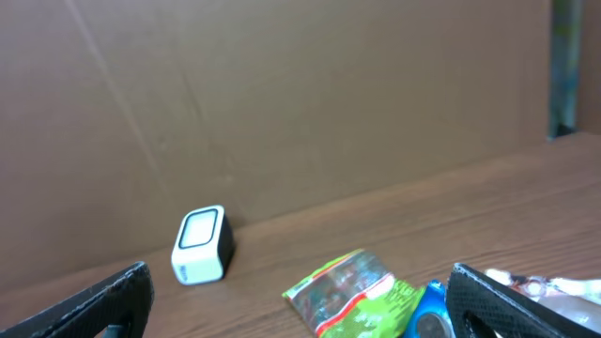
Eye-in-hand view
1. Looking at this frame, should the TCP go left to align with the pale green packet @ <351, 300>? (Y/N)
N
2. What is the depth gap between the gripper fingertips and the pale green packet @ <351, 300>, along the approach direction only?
202 millimeters
